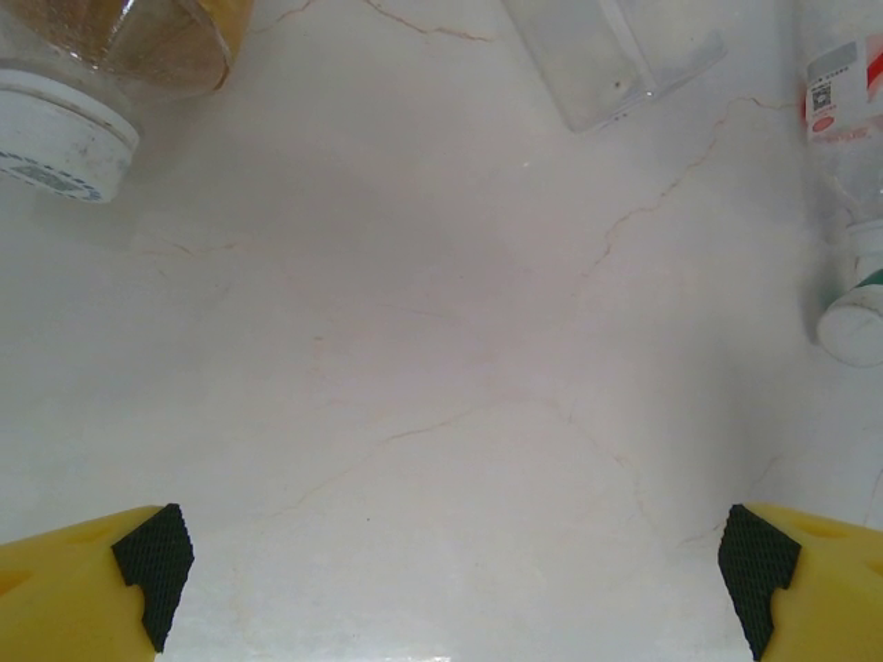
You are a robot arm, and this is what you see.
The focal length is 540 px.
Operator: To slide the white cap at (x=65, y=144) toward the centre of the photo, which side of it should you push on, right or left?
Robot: left
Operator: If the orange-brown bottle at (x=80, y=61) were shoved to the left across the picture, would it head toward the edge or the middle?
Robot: the edge
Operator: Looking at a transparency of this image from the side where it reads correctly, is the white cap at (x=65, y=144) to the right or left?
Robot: left
